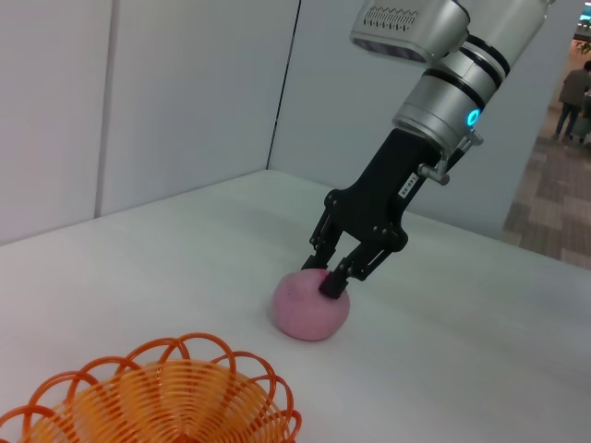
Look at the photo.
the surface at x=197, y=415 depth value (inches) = 12.8
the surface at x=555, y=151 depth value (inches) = 177.0
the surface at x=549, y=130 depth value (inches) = 163.7
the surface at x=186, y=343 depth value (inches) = 16.7
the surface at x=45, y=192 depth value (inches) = 21.2
